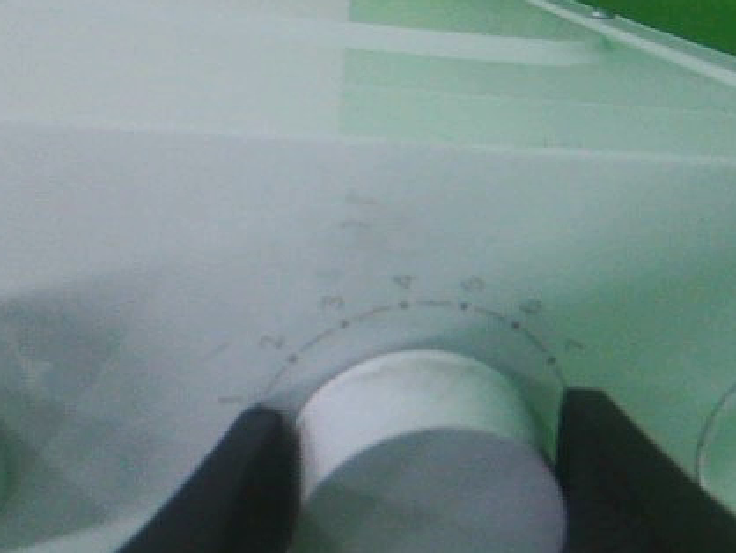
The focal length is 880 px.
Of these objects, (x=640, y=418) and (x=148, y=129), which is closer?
(x=148, y=129)

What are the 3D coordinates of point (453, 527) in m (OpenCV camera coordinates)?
(0.011, 0.031, 0.110)

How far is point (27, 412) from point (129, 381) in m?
0.01

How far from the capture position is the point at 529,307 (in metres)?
0.12

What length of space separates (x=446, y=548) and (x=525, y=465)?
15 mm

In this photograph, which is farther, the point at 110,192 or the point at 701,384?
the point at 701,384

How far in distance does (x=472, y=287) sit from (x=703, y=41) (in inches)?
6.73

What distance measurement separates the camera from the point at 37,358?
0.11 metres

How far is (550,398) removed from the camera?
12.6cm

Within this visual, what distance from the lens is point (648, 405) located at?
132mm

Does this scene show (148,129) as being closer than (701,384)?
Yes

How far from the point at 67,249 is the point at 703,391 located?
0.09m

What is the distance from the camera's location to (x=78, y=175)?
4.06 inches

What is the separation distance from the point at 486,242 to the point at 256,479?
0.04m

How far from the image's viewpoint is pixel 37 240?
0.348 feet

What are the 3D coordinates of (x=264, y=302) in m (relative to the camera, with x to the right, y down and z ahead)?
(-0.013, 0.003, 0.112)

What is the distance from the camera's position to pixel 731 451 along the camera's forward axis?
139mm

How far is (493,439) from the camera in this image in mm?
105

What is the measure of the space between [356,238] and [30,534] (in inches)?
2.41

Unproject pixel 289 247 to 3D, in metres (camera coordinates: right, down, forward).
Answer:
(-0.010, -0.004, 0.110)

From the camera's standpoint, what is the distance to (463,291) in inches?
4.57
